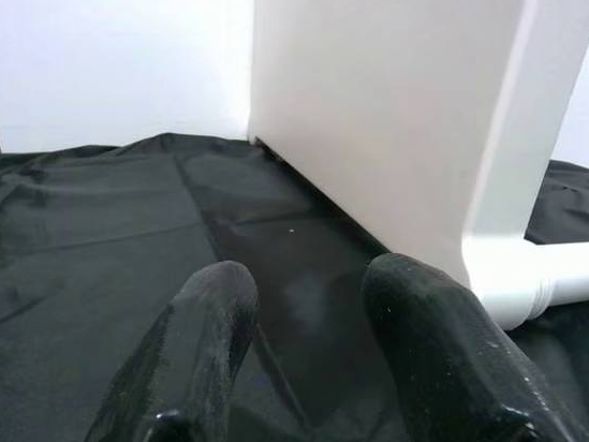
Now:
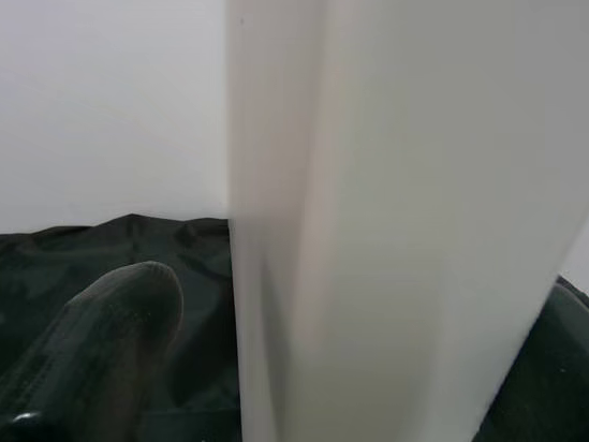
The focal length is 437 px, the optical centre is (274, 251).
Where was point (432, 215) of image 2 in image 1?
out of view
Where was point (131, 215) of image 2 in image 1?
[165, 133]
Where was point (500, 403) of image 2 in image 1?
on the gripper
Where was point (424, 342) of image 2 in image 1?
out of view
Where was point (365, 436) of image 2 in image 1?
out of view
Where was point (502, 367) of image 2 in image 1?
out of view
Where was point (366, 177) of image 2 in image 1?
out of view
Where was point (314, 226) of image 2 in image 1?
out of view
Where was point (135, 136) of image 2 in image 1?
[169, 51]
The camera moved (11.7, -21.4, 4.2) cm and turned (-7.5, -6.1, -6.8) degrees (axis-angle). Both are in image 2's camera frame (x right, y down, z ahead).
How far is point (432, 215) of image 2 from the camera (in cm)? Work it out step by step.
Match in image 1: out of view, so can't triangulate
Depth by eye ≈ 5.7 cm
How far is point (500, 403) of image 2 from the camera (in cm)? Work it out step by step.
Match in image 1: it moves with the camera, so can't triangulate
Depth by eye ≈ 7.8 cm
